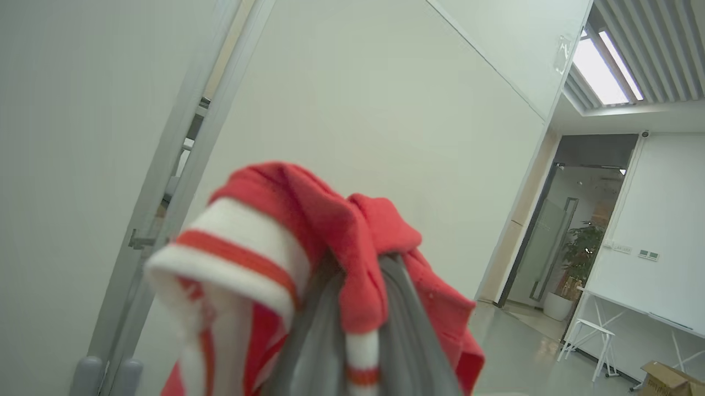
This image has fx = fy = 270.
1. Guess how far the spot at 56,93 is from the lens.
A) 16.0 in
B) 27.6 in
A
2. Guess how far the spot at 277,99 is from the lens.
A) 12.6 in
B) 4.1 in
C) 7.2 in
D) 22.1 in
D
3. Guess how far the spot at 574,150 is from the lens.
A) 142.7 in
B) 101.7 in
A
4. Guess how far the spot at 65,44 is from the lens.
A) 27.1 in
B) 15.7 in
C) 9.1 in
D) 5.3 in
B
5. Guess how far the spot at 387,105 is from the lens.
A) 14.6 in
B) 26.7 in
B
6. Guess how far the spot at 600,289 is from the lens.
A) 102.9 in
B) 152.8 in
A
